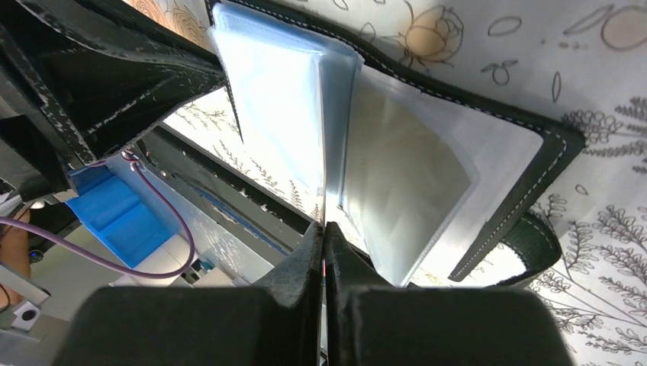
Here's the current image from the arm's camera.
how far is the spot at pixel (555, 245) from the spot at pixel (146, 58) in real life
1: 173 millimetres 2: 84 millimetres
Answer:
1
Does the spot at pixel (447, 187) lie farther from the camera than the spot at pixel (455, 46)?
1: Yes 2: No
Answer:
1
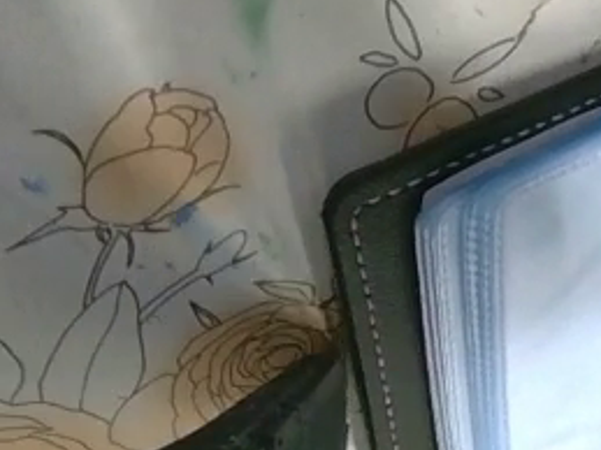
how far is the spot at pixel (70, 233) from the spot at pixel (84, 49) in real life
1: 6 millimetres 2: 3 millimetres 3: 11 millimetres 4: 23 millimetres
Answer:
4
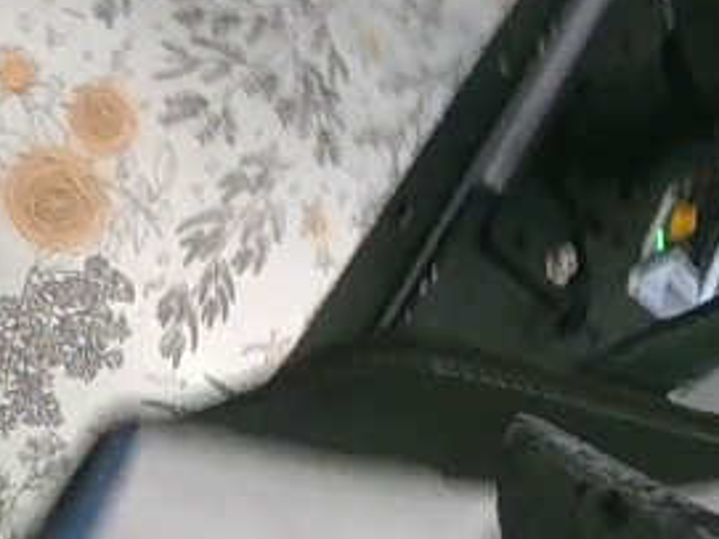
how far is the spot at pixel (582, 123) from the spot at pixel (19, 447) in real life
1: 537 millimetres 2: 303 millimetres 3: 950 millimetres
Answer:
2
